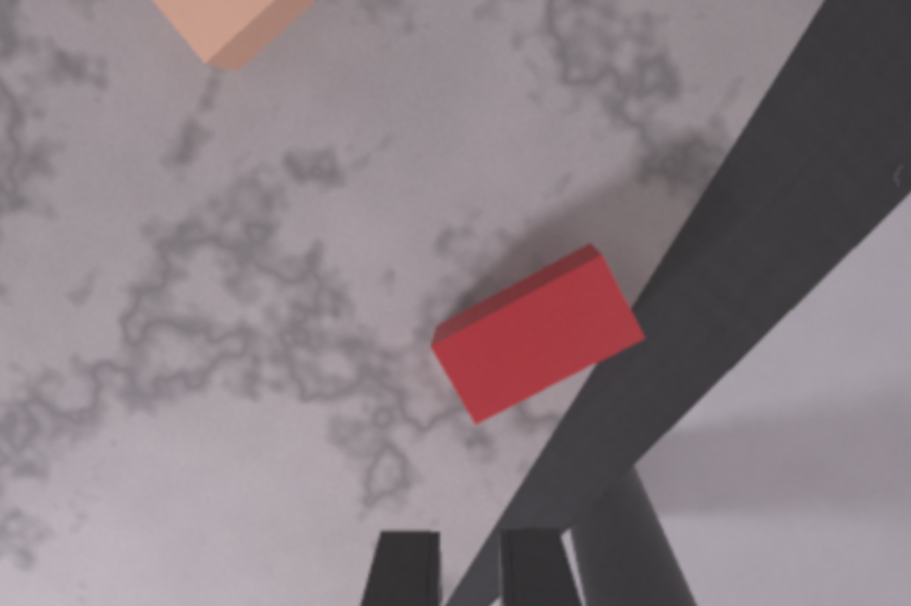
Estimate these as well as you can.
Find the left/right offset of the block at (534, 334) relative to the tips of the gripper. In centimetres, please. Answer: 1.5 cm right.
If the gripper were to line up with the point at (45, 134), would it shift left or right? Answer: Left.
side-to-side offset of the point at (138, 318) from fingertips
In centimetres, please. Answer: 8.1 cm left.
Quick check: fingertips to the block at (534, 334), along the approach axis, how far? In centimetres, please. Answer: 6.6 cm.
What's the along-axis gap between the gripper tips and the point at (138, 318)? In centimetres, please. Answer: 9.0 cm.
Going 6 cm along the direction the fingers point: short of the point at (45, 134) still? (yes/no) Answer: Yes.
